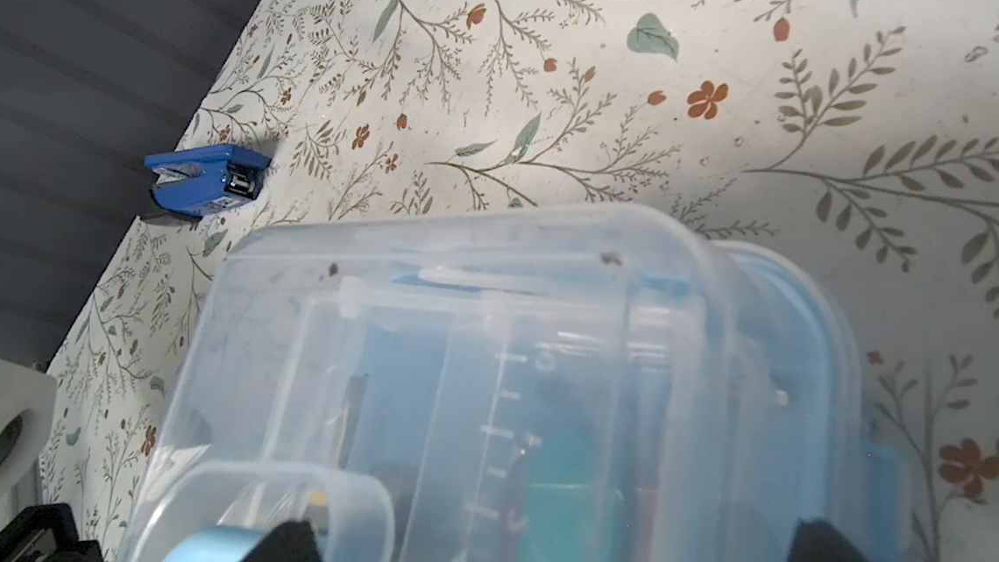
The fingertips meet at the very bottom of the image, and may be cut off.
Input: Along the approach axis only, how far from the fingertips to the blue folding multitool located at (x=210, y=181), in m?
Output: 0.345m
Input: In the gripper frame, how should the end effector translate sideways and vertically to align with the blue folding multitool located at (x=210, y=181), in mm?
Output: 251mm to the left, 87mm down
